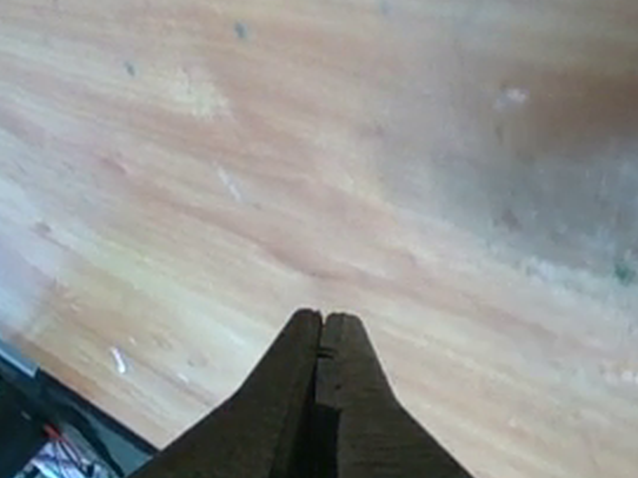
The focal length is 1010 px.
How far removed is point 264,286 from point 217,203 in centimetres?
2.7

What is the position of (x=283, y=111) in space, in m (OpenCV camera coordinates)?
(-0.006, -0.021, 0.164)

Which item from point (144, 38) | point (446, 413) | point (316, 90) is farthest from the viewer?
point (446, 413)

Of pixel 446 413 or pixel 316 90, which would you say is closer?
pixel 316 90

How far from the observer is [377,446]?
93 millimetres

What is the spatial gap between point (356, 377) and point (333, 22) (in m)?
0.049

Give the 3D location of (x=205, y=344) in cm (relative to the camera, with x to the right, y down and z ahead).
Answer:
(-3.4, 3.2, 30.9)

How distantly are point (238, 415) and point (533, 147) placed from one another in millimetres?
51

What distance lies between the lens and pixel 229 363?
0.305 meters

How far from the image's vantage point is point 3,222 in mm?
377

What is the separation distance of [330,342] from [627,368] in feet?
0.163

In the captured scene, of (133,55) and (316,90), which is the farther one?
(133,55)

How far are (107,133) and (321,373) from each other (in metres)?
0.130

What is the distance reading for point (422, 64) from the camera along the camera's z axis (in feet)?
0.422

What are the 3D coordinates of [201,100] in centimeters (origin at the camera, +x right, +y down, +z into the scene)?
(-2.1, -2.5, 18.3)

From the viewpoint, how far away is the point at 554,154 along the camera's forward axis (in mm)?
124

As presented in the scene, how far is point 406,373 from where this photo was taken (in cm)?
21.3

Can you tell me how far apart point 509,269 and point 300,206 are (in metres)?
0.049

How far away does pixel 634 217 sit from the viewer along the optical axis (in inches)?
4.80

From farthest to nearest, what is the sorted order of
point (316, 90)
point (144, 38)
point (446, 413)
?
point (446, 413), point (144, 38), point (316, 90)

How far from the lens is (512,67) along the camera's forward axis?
0.383 feet

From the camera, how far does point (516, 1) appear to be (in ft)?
0.353
